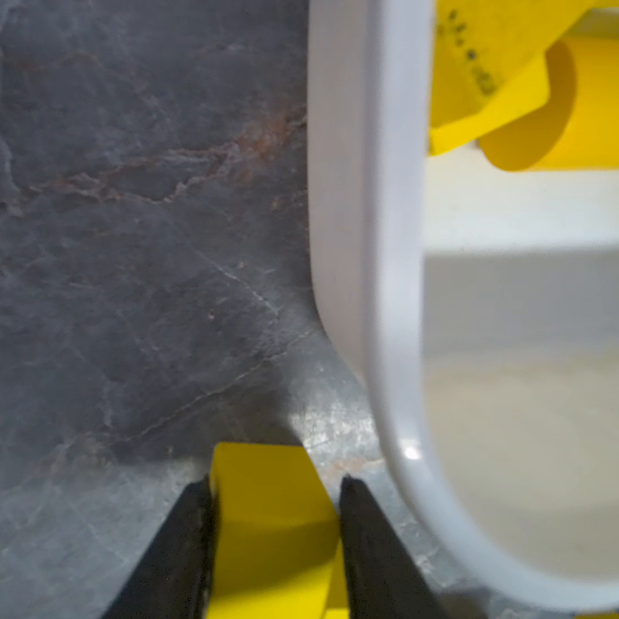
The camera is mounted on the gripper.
Is the yellow block @ (275,552) less than 2.5 cm from where the fingers end?
[A] Yes
[B] No
=> A
